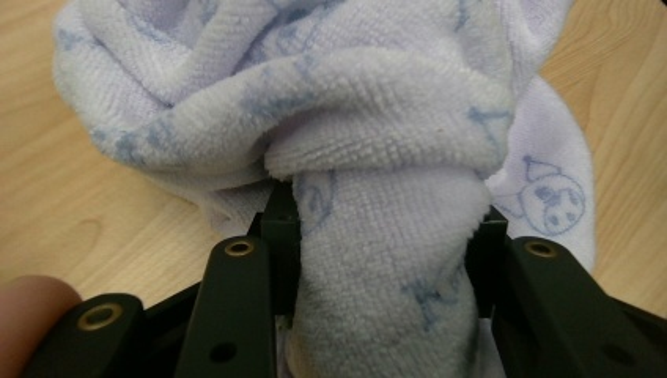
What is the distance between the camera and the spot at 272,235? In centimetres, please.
7.6 centimetres
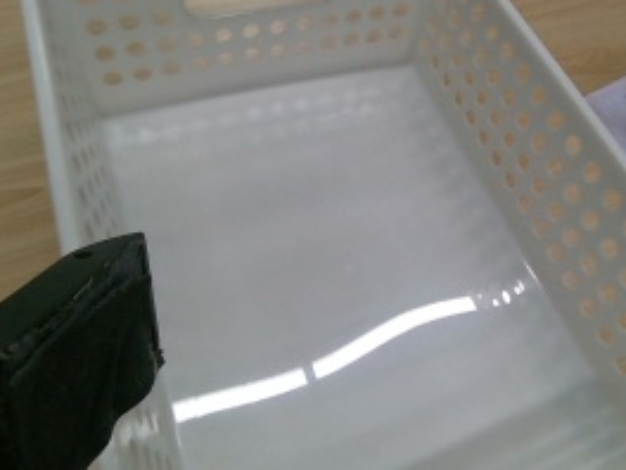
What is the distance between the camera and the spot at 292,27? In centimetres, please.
28.5 centimetres
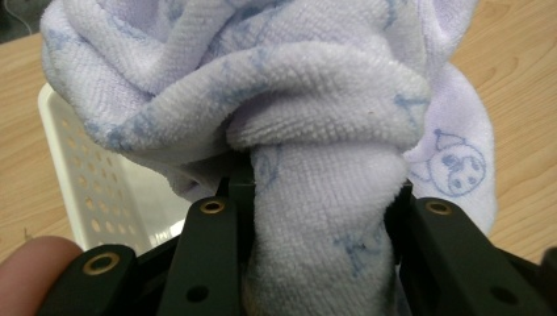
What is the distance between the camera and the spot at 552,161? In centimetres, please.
28.2 centimetres
